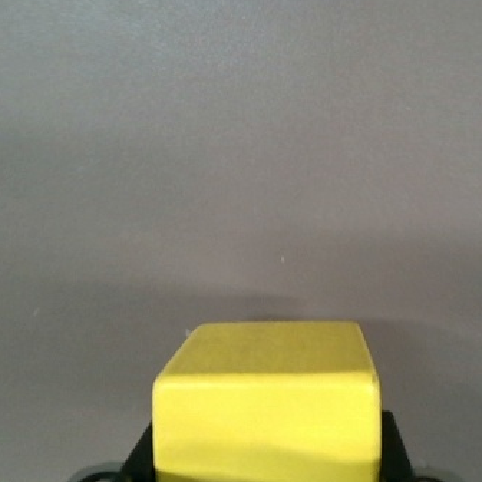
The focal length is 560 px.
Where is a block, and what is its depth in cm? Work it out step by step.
Pixel: (266, 408)
Edge pixels: (154, 451), (379, 451)
Apparent size = 379 - 154 = 225 px
Actual size ≈ 5.0 cm
Depth = focal length × actual size / apparent size = 560 × 5.0 / 225 = 12.4 cm
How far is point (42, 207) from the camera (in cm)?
20.6
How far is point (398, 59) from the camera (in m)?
0.189
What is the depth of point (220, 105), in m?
0.195
